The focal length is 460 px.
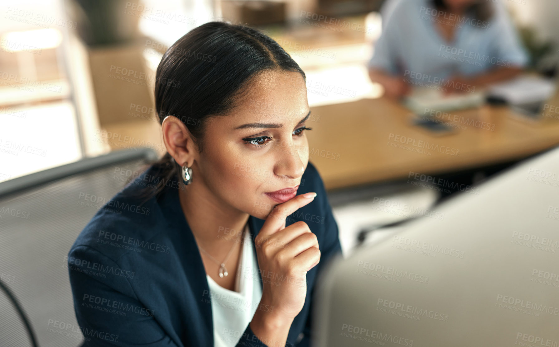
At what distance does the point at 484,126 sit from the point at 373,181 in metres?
0.65

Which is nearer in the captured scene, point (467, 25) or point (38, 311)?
point (38, 311)

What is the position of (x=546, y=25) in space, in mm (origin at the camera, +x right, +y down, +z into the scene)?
(2142, -1187, 3717)

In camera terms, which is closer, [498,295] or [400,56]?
[498,295]

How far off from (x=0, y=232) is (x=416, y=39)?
1985 millimetres

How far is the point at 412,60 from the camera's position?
2.33 metres

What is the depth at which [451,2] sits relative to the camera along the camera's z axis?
7.00 ft

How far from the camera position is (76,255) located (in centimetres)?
77

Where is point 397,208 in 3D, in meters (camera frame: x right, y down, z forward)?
(0.76, 0.22, 2.96)

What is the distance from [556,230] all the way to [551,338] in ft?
0.18

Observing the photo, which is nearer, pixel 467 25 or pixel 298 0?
pixel 467 25

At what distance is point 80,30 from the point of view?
4.02m

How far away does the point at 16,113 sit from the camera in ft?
13.0

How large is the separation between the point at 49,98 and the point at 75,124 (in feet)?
1.78

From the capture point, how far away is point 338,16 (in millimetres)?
5625

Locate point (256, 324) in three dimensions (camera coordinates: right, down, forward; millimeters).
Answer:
(-34, 221, 680)

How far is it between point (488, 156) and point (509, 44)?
89 cm

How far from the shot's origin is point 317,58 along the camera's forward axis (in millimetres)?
5117

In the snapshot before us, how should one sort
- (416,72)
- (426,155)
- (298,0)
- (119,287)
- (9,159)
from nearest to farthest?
1. (119,287)
2. (426,155)
3. (416,72)
4. (9,159)
5. (298,0)

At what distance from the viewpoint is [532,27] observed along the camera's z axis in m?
3.80

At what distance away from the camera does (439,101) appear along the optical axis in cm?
206

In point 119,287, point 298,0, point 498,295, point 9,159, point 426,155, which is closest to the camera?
point 498,295

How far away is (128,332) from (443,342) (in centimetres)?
67
